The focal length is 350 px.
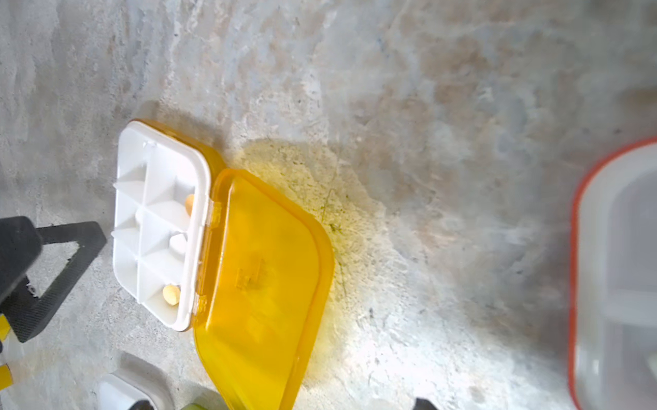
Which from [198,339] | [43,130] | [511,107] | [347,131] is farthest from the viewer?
[43,130]

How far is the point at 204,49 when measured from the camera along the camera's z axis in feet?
0.522

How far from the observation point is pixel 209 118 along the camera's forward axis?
164mm

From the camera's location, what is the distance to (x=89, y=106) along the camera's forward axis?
0.709ft

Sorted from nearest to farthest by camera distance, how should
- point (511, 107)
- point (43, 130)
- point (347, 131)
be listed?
point (511, 107), point (347, 131), point (43, 130)

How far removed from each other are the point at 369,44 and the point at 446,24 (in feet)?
0.079

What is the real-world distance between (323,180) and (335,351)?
6.7 centimetres

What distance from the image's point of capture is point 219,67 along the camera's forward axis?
156 millimetres

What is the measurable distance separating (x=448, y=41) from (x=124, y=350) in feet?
0.895

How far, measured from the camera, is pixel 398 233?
12.8 centimetres

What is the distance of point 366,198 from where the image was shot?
13.1cm

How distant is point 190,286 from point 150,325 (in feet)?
0.279

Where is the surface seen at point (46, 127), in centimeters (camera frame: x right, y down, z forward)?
(-22.8, -5.9, 25.3)

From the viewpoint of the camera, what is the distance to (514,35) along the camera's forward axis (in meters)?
0.105

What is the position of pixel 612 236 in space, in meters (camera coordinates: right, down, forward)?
(0.071, 0.008, 0.101)

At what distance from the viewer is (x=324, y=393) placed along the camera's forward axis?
6.05 inches

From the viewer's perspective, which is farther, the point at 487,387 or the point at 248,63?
the point at 248,63

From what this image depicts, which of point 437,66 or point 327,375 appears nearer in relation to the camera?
point 437,66

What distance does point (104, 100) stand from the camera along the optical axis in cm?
20.6

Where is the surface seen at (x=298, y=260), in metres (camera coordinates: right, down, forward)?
(-0.014, 0.022, 0.144)

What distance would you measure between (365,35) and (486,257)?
0.078 meters

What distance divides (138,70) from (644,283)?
22.4cm
